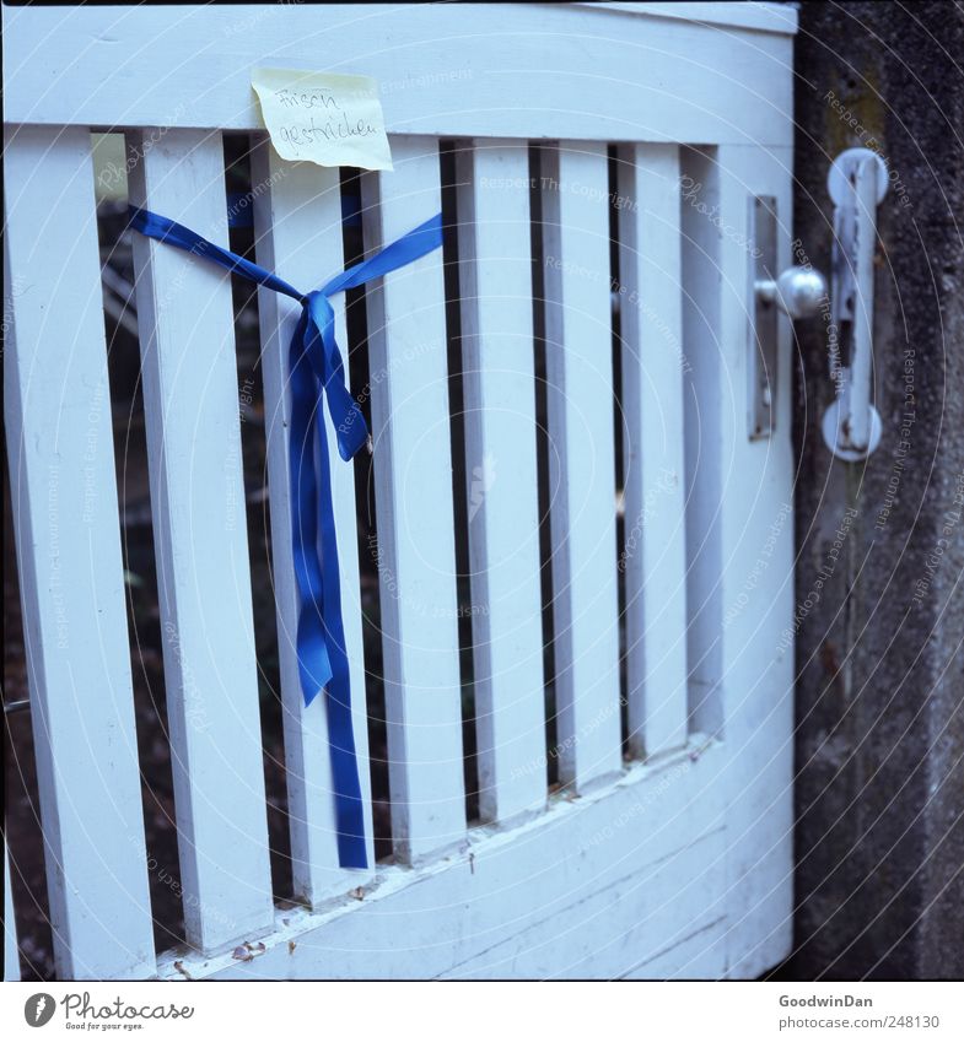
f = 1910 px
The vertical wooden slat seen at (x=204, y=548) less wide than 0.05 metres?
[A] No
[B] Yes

A

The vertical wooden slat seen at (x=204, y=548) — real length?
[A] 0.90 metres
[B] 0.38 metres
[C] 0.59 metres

C

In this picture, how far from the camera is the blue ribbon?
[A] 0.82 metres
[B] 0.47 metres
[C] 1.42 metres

C

